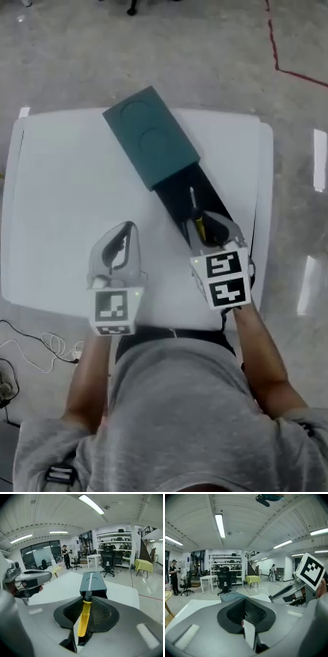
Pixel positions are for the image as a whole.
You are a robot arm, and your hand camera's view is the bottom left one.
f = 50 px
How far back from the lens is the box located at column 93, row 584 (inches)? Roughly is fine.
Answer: 11 inches
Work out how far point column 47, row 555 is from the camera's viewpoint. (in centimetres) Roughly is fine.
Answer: 369 centimetres
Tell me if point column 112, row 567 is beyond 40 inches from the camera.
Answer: Yep
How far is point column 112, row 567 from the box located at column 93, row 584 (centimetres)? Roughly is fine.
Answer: 157 centimetres
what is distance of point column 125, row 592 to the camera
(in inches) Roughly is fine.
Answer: 9 inches
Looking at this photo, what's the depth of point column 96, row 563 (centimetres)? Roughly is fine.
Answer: 216 centimetres
